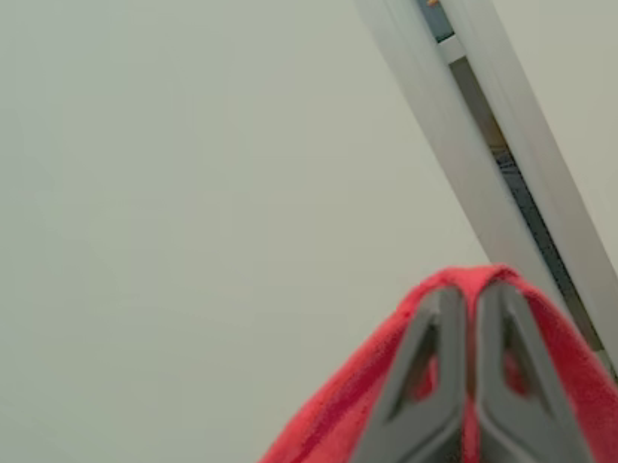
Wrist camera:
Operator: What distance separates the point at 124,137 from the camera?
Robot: about 63.4 centimeters
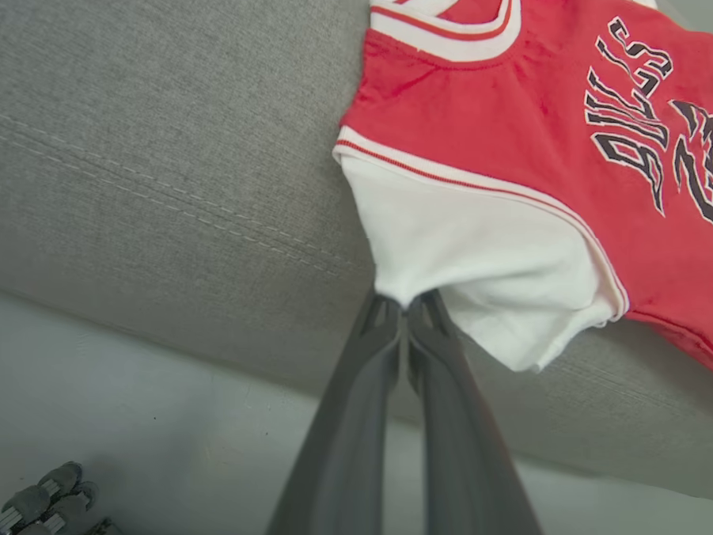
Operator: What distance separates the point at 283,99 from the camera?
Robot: about 17.3 centimeters
